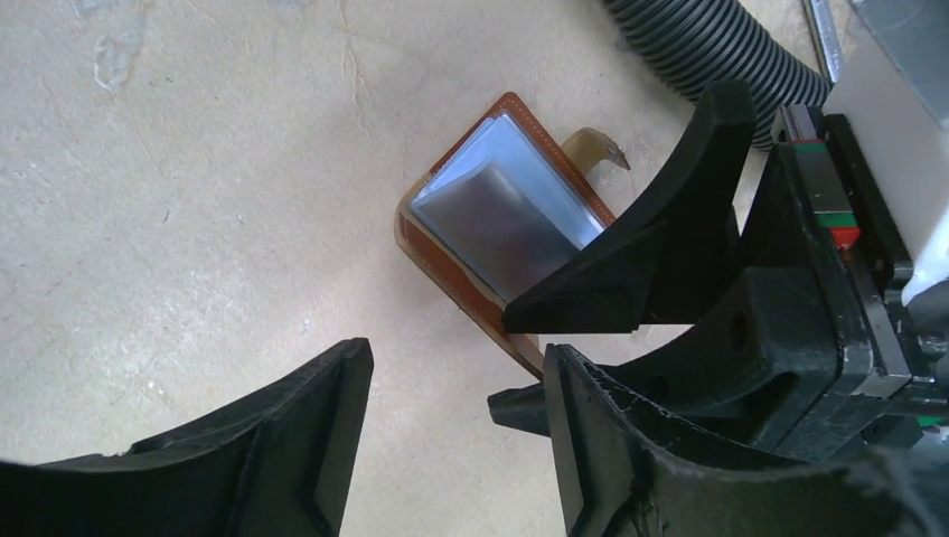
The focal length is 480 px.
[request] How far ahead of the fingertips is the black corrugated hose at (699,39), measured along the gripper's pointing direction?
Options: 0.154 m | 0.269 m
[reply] 0.154 m
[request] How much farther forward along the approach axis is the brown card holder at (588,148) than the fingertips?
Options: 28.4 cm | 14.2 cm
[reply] 14.2 cm
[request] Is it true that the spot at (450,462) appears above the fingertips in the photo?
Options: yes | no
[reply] no
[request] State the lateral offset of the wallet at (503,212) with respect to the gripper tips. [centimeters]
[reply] Right 1.8 cm
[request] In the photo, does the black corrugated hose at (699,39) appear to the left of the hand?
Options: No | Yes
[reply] No
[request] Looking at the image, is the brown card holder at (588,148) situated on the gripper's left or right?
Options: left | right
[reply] right
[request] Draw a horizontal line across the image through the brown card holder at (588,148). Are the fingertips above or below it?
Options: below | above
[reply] below
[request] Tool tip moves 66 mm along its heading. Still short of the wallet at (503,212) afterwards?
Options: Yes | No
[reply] Yes
